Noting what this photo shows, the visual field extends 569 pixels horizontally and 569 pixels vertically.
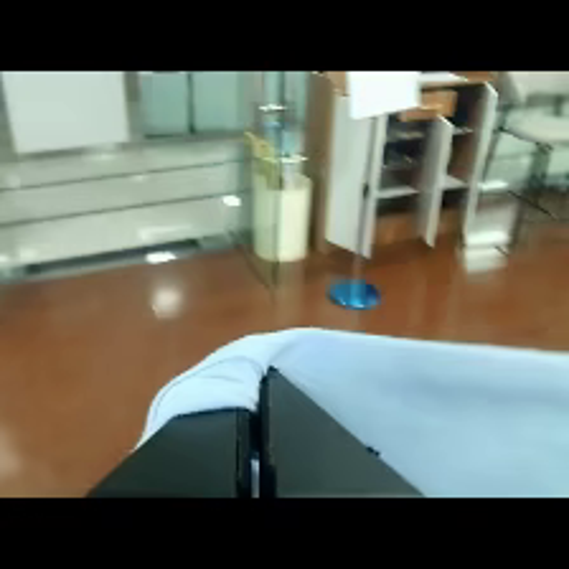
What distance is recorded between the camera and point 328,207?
2.943 metres

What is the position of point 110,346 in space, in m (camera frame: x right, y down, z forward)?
(-0.592, 0.201, 2.336)

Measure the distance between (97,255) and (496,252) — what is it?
1.988m

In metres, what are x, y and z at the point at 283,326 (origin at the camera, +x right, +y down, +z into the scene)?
(0.073, 0.130, 2.469)

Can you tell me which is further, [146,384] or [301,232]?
[301,232]

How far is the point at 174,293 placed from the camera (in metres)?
2.690

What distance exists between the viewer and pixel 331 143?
2777mm

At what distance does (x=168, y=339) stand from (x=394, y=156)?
1.478m

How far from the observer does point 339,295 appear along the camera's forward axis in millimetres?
2673

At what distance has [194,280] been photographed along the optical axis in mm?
2796

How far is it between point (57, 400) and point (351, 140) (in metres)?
1.623

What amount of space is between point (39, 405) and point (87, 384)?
0.173 m

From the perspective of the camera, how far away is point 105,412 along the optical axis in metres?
2.006

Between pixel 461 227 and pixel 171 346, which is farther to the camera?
pixel 461 227

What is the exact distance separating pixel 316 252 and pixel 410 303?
1.989 feet

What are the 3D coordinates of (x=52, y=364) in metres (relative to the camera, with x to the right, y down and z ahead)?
(-0.781, 0.257, 2.236)

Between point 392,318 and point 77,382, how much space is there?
1.264 meters

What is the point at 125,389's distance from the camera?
2108 mm

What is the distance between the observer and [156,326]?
8.075 ft

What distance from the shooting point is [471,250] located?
10.137 ft
